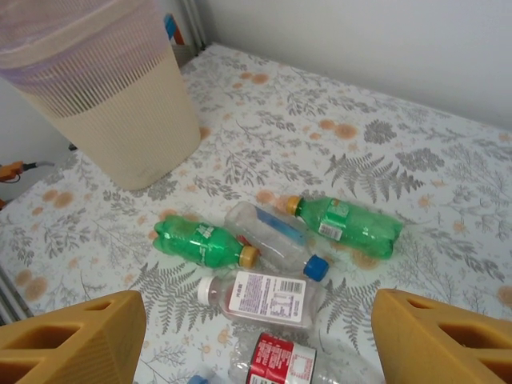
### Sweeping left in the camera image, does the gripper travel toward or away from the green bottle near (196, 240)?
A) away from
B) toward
B) toward

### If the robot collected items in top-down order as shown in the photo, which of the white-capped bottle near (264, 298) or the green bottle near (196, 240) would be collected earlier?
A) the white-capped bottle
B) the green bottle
B) the green bottle

